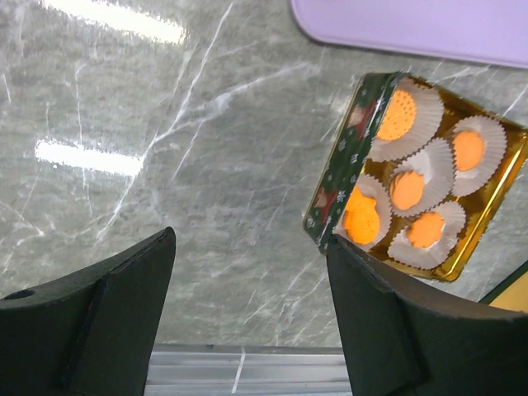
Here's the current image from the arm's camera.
**What's the sideways correction so the jaws line up with the central tin at pixel 335,177? Answer in a sentence.**
I'd say 7.1cm to the right.

**What distance along the pointing axis separates the jaws from the central tin at pixel 335,177? Tell me briefly.**
12.5cm.

